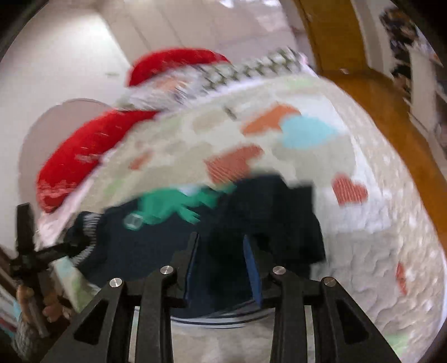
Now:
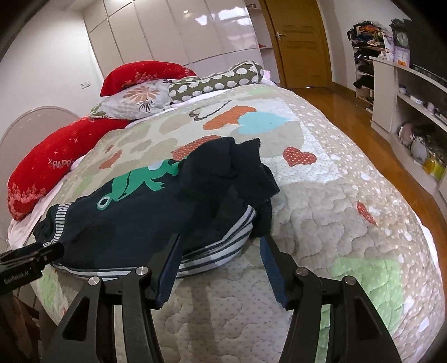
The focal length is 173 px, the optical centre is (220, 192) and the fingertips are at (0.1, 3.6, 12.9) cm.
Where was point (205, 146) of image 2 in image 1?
[248, 184]
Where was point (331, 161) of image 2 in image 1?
[383, 200]
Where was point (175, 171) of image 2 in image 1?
[211, 203]
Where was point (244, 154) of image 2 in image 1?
[293, 203]
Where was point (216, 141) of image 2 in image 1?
[262, 182]
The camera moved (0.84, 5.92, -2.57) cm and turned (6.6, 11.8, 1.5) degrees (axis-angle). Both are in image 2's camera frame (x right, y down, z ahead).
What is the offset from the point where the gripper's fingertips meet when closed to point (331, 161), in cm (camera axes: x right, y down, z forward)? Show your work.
Same point in image 1: (383, 200)
Lens distortion: too large to triangulate
Depth ≈ 17.9 cm
Right of the camera ≈ 13.7 cm
Down from the camera ≈ -3.8 cm
Offset = (right, down, depth) - fingertips = (13.7, -3.8, 17.9) - (0.1, 3.6, 12.9) = (13.6, -7.4, 5.0) cm
If I closed now, would that point be between the fingertips? no
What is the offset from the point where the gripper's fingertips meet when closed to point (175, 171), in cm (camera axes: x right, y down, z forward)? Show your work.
Same point in image 1: (211, 203)
Lens distortion: small
Without the rotation = (211, 203) rotated by (-6.6, -11.8, -1.5) degrees = (175, 225)
Shift in y = 225 - 171 = 54 px
Pixels from centre = 225 - 192 = 33 px
Depth = (focal length × move down - pixels from centre × move ahead) / shift = (173 × 5.92 - 33 × (-2.57)) / 54 = (1024.16 - (-84.81)) / 54 = 1108.97 / 54 = 20.5 cm
Right of the camera ≈ -5.5 cm
Down from the camera ≈ -2.6 cm
Offset = (right, down, depth) - fingertips = (-5.5, -2.6, 20.5) - (0.1, 3.6, 12.9) = (-5.6, -6.2, 7.6) cm
If I closed now, would that point be between the fingertips? no
